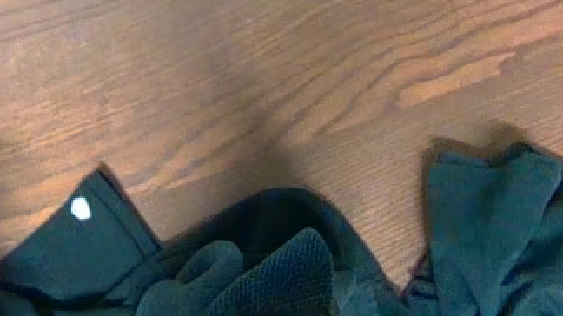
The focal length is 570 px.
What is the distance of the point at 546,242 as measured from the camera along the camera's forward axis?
431mm

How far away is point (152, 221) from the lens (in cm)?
48.3

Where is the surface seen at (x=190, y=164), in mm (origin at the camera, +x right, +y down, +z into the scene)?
(-82, 5, 499)

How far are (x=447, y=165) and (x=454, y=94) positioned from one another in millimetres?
85

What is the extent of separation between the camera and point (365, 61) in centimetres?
53.7

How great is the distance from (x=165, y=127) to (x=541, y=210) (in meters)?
0.31

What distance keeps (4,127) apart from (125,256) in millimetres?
170

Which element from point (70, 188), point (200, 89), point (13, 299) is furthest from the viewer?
point (200, 89)

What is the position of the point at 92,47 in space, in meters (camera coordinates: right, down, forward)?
(-0.181, -0.106, 0.523)

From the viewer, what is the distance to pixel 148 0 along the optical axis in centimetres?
54.1

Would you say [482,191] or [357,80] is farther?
[357,80]

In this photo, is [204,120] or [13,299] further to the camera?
[204,120]

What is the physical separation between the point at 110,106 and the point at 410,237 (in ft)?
0.95

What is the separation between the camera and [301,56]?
535mm

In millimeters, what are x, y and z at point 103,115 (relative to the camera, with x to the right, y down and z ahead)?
(-165, -40, 506)

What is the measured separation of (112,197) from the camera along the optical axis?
483 mm

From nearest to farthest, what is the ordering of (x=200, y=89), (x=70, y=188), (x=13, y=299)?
(x=13, y=299) < (x=70, y=188) < (x=200, y=89)

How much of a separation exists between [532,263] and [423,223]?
0.324 feet

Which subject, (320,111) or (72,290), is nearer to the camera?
(72,290)

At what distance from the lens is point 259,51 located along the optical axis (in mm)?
534

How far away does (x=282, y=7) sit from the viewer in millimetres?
547

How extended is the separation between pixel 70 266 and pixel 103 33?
0.22 m

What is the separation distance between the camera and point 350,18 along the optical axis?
0.55 m
